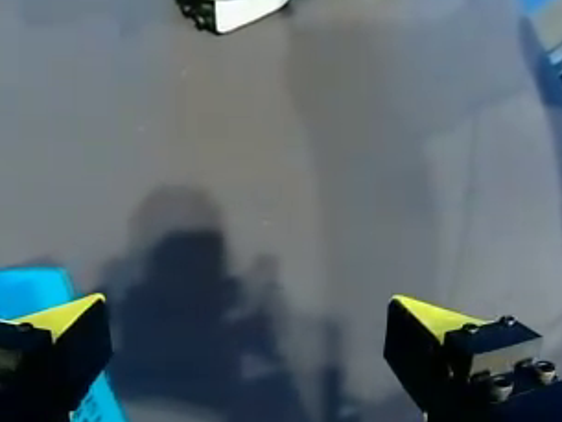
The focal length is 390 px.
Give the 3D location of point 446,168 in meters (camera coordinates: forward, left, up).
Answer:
(0.365, -0.167, 0.038)

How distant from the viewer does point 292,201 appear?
0.327 m

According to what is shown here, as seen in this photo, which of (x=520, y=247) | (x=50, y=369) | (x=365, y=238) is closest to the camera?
(x=50, y=369)

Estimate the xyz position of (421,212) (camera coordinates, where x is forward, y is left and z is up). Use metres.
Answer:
(0.353, -0.132, -0.005)

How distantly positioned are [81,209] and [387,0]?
37.6cm

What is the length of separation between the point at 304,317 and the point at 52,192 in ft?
0.769

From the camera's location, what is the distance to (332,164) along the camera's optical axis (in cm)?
33.9

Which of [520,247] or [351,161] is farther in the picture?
[520,247]

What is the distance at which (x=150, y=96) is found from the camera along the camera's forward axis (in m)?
0.310

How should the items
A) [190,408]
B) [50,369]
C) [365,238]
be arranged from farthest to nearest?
[365,238] > [190,408] > [50,369]

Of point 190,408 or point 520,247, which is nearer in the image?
point 190,408

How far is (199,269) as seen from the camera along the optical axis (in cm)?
30.5

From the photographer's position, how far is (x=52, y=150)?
28.6cm

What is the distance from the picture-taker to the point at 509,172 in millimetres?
385

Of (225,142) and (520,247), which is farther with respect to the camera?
(520,247)

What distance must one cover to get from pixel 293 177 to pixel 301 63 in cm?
10.9

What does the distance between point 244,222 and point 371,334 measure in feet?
0.495

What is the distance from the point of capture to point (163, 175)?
306 mm

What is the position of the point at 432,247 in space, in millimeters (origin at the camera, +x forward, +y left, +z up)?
(352, -144, -38)

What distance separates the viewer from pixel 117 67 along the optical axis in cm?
30.6

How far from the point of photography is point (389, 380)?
1.081ft

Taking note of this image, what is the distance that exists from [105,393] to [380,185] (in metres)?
0.293

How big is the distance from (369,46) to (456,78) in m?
0.109
